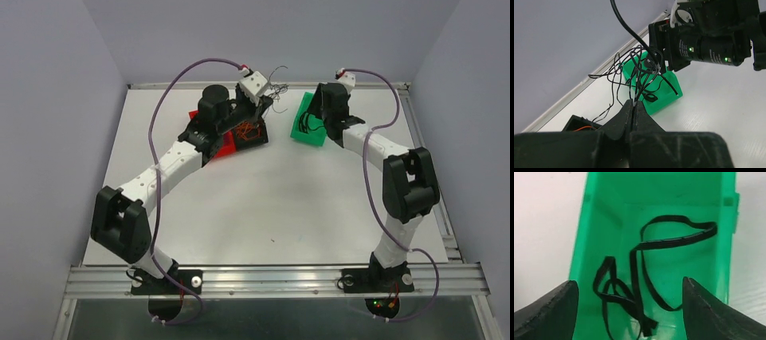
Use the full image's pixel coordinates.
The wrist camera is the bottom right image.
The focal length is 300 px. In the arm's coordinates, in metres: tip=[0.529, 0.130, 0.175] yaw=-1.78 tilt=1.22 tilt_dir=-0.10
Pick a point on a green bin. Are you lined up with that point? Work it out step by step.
Green bin: at (594, 229)
Spot straight below the gripper: (677, 315)
Error right in the image ≈ -0.057 m
Error up in the image ≈ 0.069 m
Image right, in the arm's axes = (cos(yaw), sin(yaw)) = (cos(-1.78), sin(-1.78)) = (-0.208, -0.978)
Image up, in the arm's axes = (-sin(yaw), cos(yaw)) = (0.978, -0.208)
Move = error right × image right + error up × image up = -0.057 × (-0.208, -0.978) + 0.069 × (0.978, -0.208) = (0.079, 0.041) m
New position = tip + move = (0.529, 0.130) + (0.079, 0.041) = (0.608, 0.171) m
Length of the move = √(0.079² + 0.041²) = 0.089 m
Lined up (within 0.02 m)? 0.089 ≥ 0.02, so no
